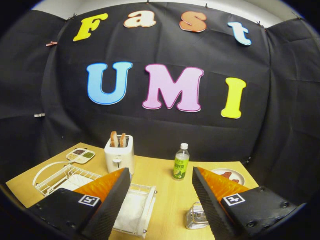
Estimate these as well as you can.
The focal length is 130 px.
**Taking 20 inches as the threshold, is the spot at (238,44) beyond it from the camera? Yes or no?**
yes

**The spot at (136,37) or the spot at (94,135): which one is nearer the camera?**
spot at (136,37)

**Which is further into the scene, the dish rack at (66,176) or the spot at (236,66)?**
spot at (236,66)

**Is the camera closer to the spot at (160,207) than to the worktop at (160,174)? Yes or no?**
yes

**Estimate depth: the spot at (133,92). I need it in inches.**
27.3

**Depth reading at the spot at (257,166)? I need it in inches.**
28.8

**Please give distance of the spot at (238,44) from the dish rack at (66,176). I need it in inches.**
52.2

